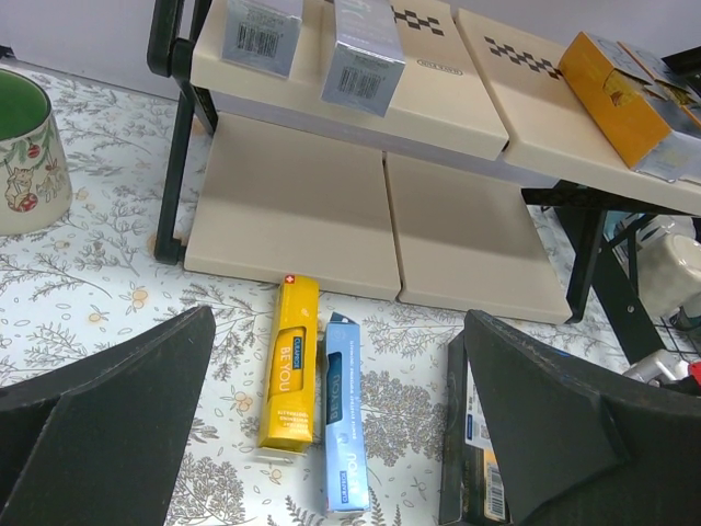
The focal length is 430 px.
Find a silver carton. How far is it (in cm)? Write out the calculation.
Pixel: (261, 35)
Edge pixels: (225, 30), (297, 38)
Size in pixels = √((297 − 225)² + (38 − 30)²) = 72 px
Actual size ≈ 4.2 cm
Distance from the camera = focal length × actual size ÷ size in pixels = 430 × 4.2 ÷ 72 = 25.1 cm
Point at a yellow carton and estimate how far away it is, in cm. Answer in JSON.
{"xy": [288, 410], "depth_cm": 35.0}
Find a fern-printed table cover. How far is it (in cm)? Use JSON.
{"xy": [83, 287], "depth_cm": 39.3}
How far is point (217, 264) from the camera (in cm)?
42.6
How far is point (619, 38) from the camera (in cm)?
56.9
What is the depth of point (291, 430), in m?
0.34
